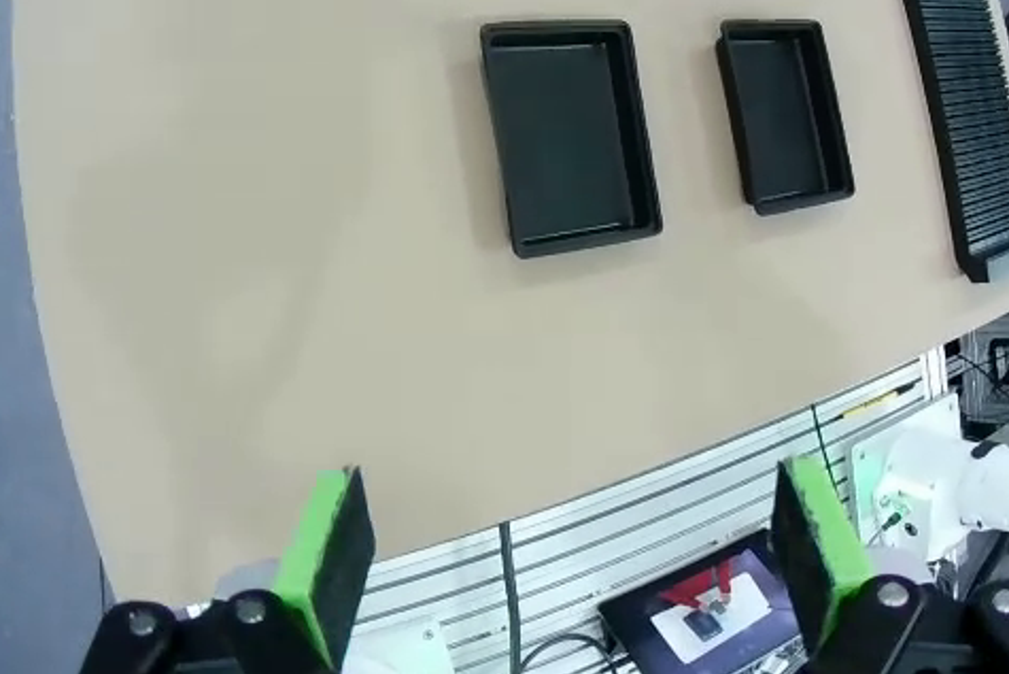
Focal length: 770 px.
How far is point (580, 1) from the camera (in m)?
0.664
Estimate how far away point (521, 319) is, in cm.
62.2
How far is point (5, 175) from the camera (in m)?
1.111
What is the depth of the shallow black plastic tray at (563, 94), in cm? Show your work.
Actual span ≈ 18.9 cm
Edge pixels: (552, 22), (589, 247)
Apparent span = √((589 − 552)² + (247 − 22)²) = 228 px
Depth = focal length × actual span / apparent span = 770 × 18.9 / 228 = 63.8 cm
